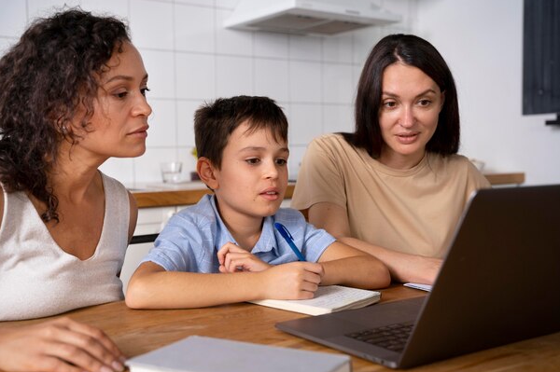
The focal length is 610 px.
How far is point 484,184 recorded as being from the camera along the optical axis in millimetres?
1680

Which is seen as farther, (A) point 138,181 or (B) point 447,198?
(A) point 138,181

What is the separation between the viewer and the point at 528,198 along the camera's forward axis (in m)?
0.61

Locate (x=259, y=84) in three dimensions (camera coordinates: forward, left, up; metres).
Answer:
(3.15, 0.10, 0.53)

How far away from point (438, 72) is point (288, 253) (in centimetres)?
62

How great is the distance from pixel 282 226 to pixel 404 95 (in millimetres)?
484

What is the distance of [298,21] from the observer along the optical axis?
2.98 metres

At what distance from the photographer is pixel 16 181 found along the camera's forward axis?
95 centimetres

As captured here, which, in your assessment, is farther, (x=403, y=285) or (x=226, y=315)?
(x=403, y=285)

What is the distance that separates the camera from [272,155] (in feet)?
3.94

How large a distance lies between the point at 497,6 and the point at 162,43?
184 cm

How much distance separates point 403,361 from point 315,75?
2860 mm

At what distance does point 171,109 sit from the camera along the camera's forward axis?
2859 mm

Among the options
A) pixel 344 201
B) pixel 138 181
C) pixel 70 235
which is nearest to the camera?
pixel 70 235

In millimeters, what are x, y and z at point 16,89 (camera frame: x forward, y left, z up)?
(1035, 451, 165)

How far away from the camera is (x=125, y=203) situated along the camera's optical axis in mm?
1200

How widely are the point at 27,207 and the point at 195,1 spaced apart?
217 centimetres

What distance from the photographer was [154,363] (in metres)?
0.55

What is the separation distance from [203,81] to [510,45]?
1.67m

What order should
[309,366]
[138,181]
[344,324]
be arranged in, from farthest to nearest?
1. [138,181]
2. [344,324]
3. [309,366]

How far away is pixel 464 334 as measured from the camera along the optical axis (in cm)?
66

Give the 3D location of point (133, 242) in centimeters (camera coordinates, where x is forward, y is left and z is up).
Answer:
(139, 34, -13)

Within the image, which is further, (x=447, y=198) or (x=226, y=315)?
(x=447, y=198)
